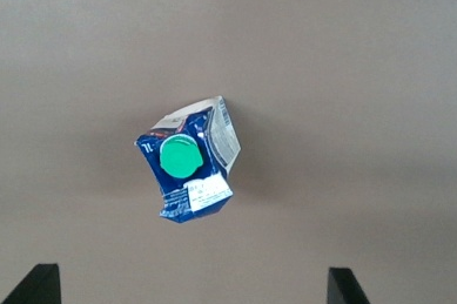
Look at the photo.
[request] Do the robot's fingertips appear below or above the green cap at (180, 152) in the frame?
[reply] Below.
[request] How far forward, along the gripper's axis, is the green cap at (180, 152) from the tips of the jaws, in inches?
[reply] Approx. 7.5 inches.
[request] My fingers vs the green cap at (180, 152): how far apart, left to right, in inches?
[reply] Left 1.0 inches.
